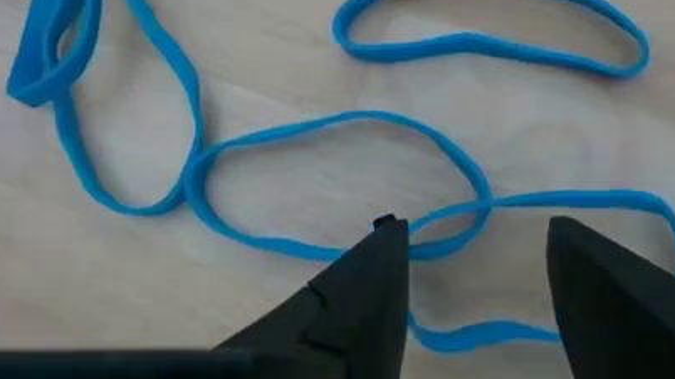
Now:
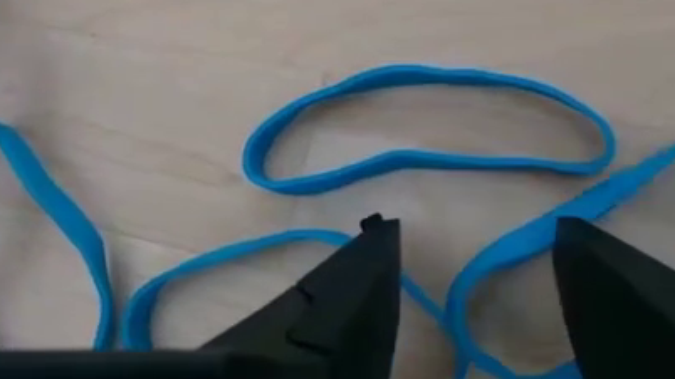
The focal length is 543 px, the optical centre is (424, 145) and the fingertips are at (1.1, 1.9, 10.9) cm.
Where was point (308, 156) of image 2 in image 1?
[388, 29]
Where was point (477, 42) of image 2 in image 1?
out of view
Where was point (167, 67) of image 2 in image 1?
out of view
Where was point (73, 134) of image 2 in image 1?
out of view
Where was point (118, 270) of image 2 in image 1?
[210, 109]
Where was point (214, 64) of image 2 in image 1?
out of view
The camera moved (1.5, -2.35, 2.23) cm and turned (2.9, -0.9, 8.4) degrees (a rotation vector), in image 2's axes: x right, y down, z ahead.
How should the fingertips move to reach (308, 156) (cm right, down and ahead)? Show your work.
Match in image 1: (388, 29)
Lens distortion: small
With the camera's turn undone = (388, 29) rotated by (-2.9, 0.9, -8.4) degrees = (382, 63)
Parallax in y = 63 - 156 = -93 px
Pixels from centre = 63 - 145 = -82 px
Depth = (focal length * move down - pixels from centre * move ahead) / parallax = (543 * (-2.35) - (-82) * 2.23) / (-93) = (-1276.05 - (-182.86)) / (-93) = -1093.19 / (-93) = 11.8 cm
Right of the camera = (x - centre x) * depth / focal length = (308 - 424) * 11.8 / 543 = -2.5 cm
Down from the camera = (y - centre y) * depth / focal length = (156 - 145) * 11.8 / 543 = 0.2 cm
Offset = (right, down, depth) - fingertips = (-2.5, 0.2, 11.8) - (1.1, 1.9, 10.9) = (-3.6, -1.7, 0.9) cm
Would the fingertips close on that exact spot? maybe
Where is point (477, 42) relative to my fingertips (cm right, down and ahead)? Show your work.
Match in image 1: out of view, so can't triangulate
Estimated depth: about 12.2 cm
Right of the camera = (x - centre x) * depth / focal length = (477 - 424) * 12.2 / 543 = 1.2 cm
Down from the camera = (y - centre y) * depth / focal length = (42 - 145) * 12.2 / 543 = -2.3 cm
Offset = (right, down, depth) - fingertips = (1.2, -2.3, 12.2) - (1.1, 1.9, 10.9) = (0.1, -4.2, 1.3) cm
Would the fingertips close on that exact spot? no
